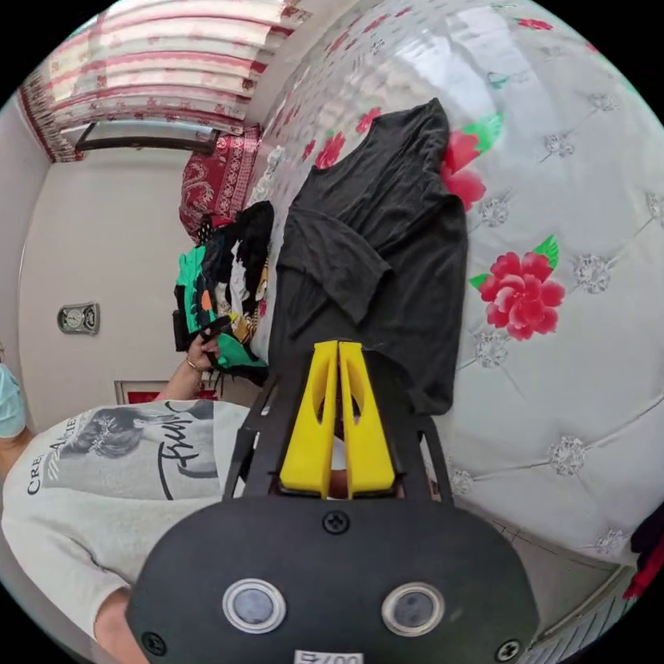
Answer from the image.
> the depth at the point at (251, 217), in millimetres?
roughly 951 millimetres
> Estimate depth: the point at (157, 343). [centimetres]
roughly 212.7 centimetres
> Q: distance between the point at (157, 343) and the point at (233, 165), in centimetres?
roughly 206.0 centimetres
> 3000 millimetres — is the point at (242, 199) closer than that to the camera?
yes
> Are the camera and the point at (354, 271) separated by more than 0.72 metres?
no
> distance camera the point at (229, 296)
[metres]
roughly 1.049 metres
